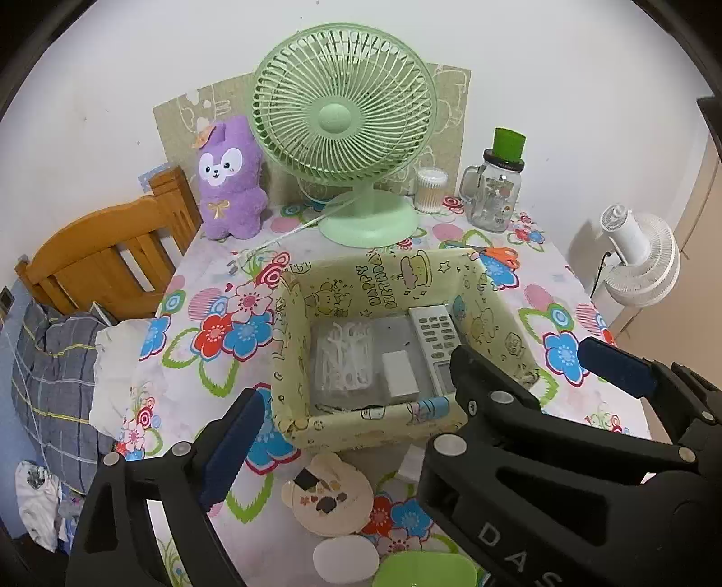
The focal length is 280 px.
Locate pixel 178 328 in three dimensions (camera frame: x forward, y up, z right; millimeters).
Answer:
(335, -17, -268)

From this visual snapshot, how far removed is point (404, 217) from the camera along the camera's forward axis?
44.9 centimetres

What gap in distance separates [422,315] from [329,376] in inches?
4.77

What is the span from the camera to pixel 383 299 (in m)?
0.298

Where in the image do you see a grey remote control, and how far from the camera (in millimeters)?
[435,343], 279 millimeters

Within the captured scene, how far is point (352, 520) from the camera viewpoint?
7.56 inches

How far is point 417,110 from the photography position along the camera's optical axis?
233mm

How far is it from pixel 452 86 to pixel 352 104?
301 mm

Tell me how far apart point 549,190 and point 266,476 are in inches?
31.10

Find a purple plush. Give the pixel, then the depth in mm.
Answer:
[229, 181], 382 mm

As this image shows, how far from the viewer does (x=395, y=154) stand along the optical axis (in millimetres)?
283

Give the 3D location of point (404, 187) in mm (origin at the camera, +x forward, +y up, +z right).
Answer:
(524, 265, 82)

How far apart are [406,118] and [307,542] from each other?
1.392 feet

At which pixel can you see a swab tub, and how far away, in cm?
(431, 190), 45.3 cm

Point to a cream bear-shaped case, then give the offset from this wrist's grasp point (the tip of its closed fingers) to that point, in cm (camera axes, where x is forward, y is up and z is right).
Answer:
[329, 497], offset (7.5, -12.5, -3.1)

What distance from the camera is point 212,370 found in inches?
11.63

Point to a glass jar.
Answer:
(494,194)

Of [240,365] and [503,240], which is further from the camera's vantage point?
[503,240]

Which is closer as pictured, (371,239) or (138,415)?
(138,415)

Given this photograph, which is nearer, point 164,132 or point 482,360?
point 482,360

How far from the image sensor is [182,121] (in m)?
0.342

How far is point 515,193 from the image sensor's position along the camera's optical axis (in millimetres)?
386

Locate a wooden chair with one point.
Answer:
(103, 253)
